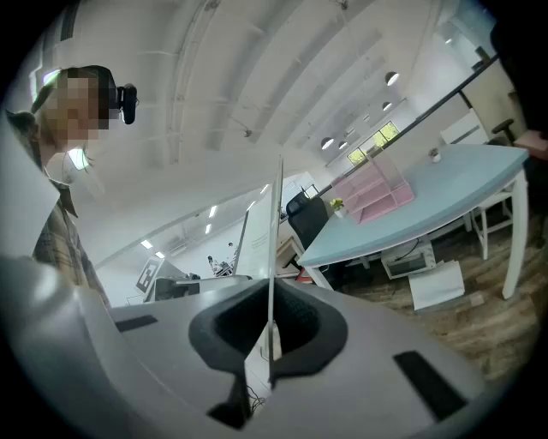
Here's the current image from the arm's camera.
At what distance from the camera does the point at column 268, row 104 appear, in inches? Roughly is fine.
It's roughly 109 inches from the lens.
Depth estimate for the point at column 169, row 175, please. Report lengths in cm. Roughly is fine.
Roughly 244 centimetres from the viewpoint.
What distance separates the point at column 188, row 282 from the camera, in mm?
It's about 140 millimetres away.
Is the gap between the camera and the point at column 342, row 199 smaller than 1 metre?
yes
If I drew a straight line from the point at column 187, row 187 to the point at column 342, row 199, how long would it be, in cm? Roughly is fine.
About 335 centimetres, straight-line.
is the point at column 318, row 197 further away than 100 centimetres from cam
yes
